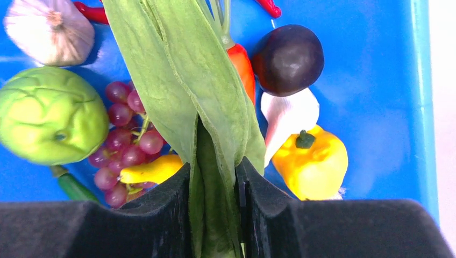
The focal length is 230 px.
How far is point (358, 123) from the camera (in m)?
0.221
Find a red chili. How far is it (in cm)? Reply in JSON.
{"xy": [94, 13], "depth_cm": 17.2}
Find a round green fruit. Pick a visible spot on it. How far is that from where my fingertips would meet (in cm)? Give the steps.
Where the fingertips would meet: at (218, 159), depth ≈ 14.9 cm
Round green fruit: at (54, 121), depth ≈ 13.8 cm
Forward = object depth − fingertip depth = 13.8 − 14.9 = -1.1 cm
Right of the fingertips ≈ -9.8 cm
Down from the fingertips ≈ -2.4 cm
Total distance = √(forward² + right² + down²) = √((-1.1)² + (-9.8)² + (-2.4)²) = 10.1 cm
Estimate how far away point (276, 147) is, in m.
0.247
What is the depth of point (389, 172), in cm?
21.9
